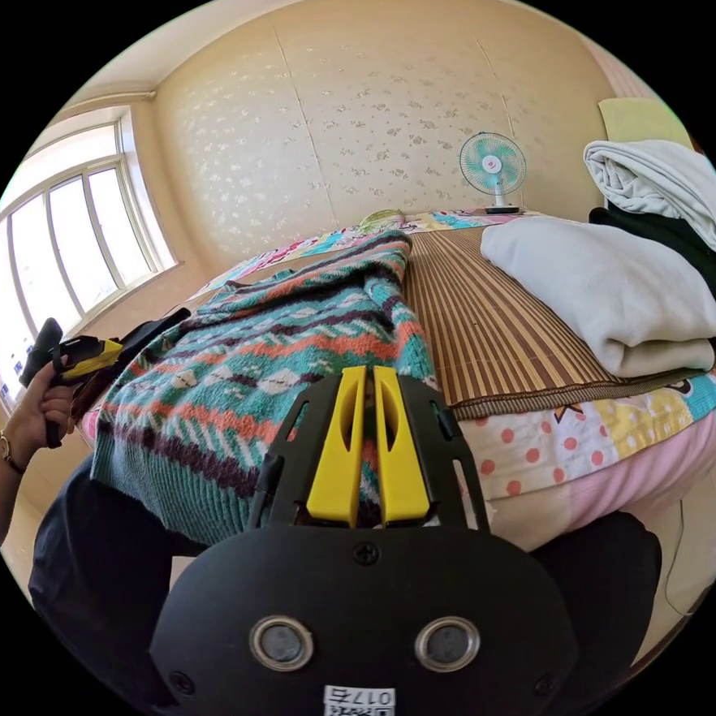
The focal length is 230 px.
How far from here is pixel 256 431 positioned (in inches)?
5.98

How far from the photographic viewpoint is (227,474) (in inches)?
5.21

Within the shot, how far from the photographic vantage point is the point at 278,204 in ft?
5.102

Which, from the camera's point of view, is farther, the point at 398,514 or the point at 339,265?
the point at 339,265

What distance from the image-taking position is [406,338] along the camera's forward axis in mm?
183

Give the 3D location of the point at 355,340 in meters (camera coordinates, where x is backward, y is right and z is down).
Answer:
(-0.206, -0.003, -0.016)

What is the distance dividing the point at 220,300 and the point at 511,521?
0.615m

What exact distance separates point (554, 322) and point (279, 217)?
6.513ft

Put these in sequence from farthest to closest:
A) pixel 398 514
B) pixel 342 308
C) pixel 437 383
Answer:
pixel 342 308 > pixel 437 383 > pixel 398 514

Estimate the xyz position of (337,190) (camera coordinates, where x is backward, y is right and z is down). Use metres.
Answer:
(-1.441, -0.159, -1.234)

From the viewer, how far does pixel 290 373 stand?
191 mm

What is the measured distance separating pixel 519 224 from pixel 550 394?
11.41 inches

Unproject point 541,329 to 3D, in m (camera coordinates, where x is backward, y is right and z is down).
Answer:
(-0.189, 0.187, -0.034)

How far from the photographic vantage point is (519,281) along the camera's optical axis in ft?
0.910

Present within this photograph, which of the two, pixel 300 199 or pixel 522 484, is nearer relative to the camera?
pixel 522 484

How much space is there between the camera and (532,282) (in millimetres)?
234

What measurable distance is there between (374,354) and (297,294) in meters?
0.238

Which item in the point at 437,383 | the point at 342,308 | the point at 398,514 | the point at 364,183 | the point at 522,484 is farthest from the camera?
the point at 364,183

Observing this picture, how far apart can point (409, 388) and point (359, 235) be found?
1.356m

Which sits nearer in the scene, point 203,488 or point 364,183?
point 203,488

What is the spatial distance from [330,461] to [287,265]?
3.162 ft

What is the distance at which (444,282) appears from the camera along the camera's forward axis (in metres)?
0.335

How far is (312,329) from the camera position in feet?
0.781
